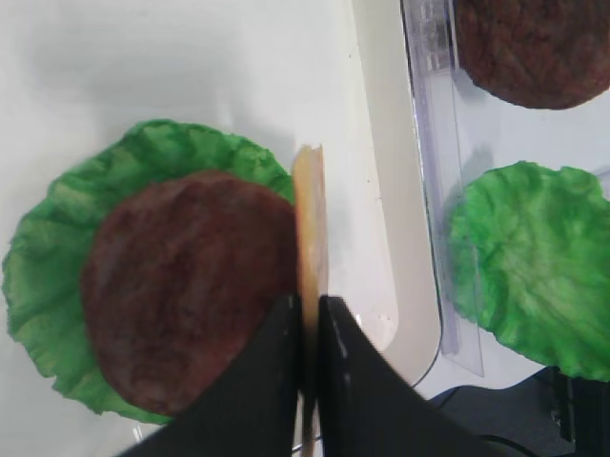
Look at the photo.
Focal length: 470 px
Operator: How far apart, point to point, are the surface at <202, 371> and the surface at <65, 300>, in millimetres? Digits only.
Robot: 54
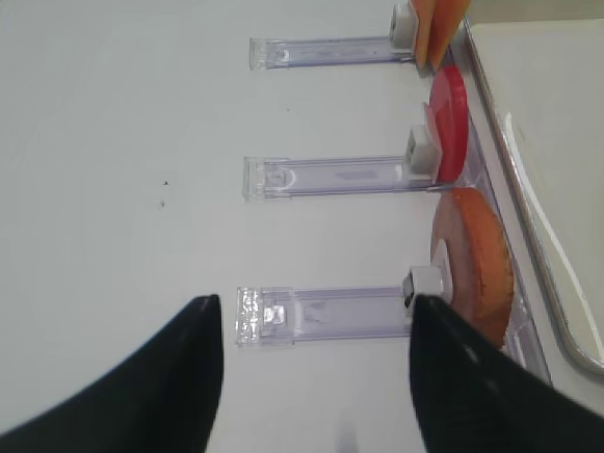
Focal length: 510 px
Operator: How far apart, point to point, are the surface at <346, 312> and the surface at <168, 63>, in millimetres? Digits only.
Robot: 297
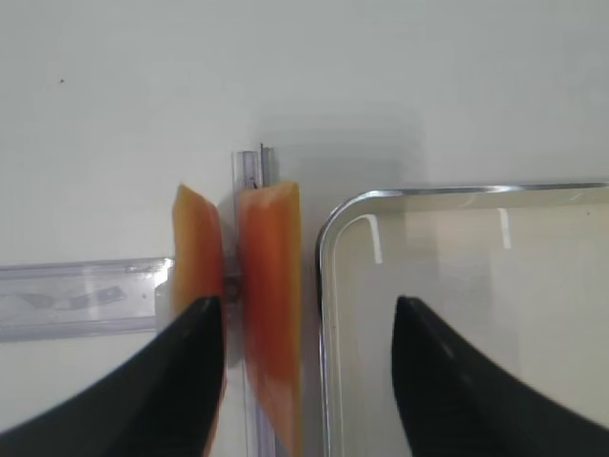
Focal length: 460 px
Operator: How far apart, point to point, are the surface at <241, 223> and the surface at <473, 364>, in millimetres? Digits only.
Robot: 148
